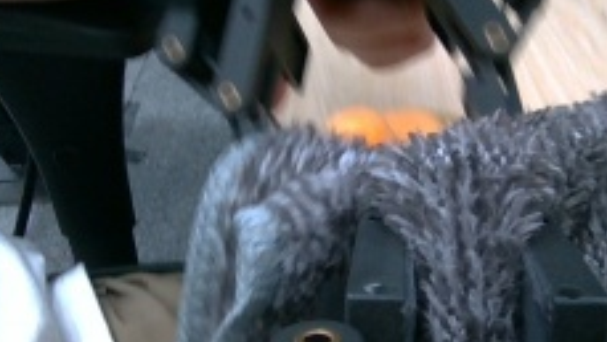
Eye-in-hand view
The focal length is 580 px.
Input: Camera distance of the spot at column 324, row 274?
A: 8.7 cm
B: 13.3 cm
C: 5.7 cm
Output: A: 8.7 cm
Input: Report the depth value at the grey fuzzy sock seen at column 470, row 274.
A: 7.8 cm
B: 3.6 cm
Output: A: 7.8 cm
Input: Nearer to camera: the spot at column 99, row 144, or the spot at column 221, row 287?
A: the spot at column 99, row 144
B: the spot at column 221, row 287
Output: B: the spot at column 221, row 287
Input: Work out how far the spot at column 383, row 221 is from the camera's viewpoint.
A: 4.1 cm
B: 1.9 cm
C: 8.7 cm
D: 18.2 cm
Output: C: 8.7 cm
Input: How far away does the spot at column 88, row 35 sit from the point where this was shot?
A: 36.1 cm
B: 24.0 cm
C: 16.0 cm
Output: A: 36.1 cm
